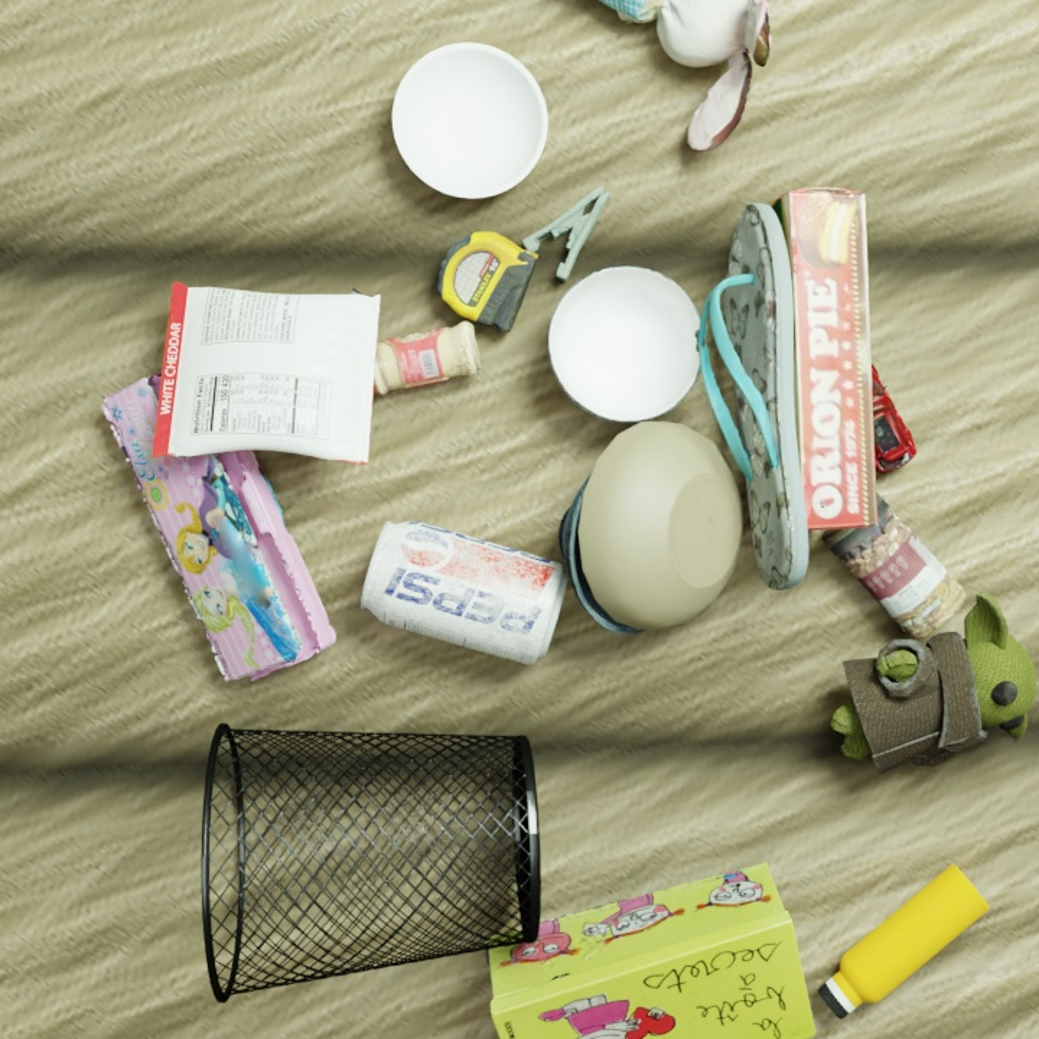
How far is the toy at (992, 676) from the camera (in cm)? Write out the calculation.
Endpoints: (843, 756), (1026, 649)
Actual size ≈ 15.7 cm
Size in pixels = √((1026 − 843)² + (756 − 649)²) = 212 px
Focal length ≈ 1320 px
Distance from the camera = focal length × actual size / size in pixels = 1320 × 15.7 / 212 = 97.8 cm
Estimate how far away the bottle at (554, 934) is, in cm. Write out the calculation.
Endpoints: (492, 963), (618, 906)
Actual size ≈ 10.5 cm
Size in pixels = √((618 − 492)² + (963 − 906)²) = 138 px
Distance from the camera = focal length × actual size / size in pixels = 1320 × 10.5 / 138 = 100.4 cm
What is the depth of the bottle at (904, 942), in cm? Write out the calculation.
Endpoints: (828, 1005), (974, 884)
Actual size ≈ 14.6 cm
Size in pixels = √((974 − 828)² + (1005 − 884)²) = 190 px
Distance from the camera = focal length × actual size / size in pixels = 1320 × 14.6 / 190 = 101.4 cm
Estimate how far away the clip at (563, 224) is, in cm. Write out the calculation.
Endpoints: (601, 186), (536, 251)
Actual size ≈ 6.9 cm
Size in pixels = √((601 − 536)² + (251 − 186)²) = 92 px
Distance from the camera = focal length × actual size / size in pixels = 1320 × 6.9 / 92 = 99.0 cm
